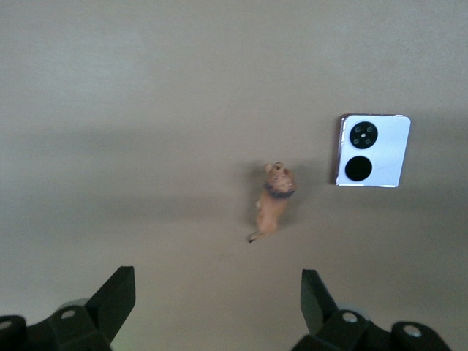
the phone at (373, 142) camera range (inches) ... 12.7
